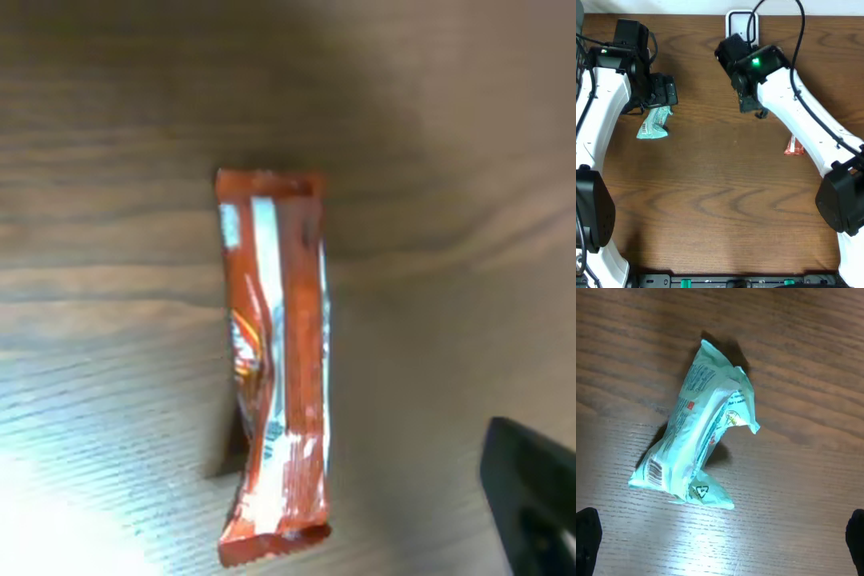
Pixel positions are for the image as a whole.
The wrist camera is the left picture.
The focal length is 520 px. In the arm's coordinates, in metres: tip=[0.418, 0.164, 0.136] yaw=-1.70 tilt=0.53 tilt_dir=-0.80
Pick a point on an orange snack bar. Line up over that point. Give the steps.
Orange snack bar: at (274, 366)
Spot straight below the gripper: (106, 357)
Gap right in the picture ≈ 0.066 m
Gap up in the picture ≈ -0.002 m
Picture right, in the arm's axes = (cos(yaw), sin(yaw)) = (cos(-1.70), sin(-1.70)) = (-0.129, -0.992)
Picture up, in the arm's axes = (-sin(yaw), cos(yaw)) = (0.992, -0.129)
Move = gap right · picture right + gap up · picture up = 0.066 · (-0.129, -0.992) + (-0.002) · (0.992, -0.129) = (-0.010, -0.065) m
Target = tip + move = (0.418, 0.164) + (-0.010, -0.065) = (0.408, 0.099) m
Distance to move = √((-0.010)² + (-0.065)²) = 0.066 m
Lined up already (within 0.02 m)? 0.066 ≥ 0.02, so no
